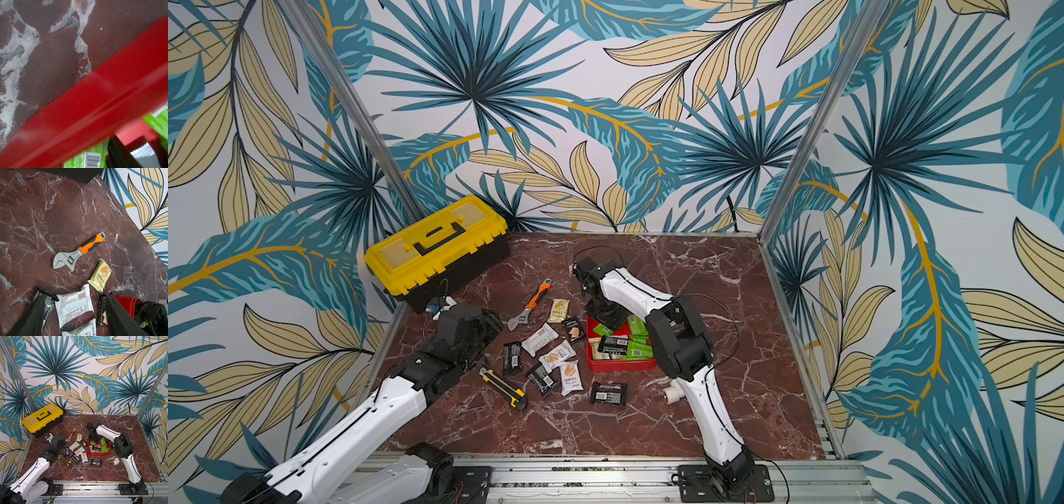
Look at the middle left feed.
how much the gripper must go left-right, up-down and front-back for touching the white packet seen at (74,306) in mm? Answer: 0 mm to the left, 144 mm down and 87 mm forward to get there.
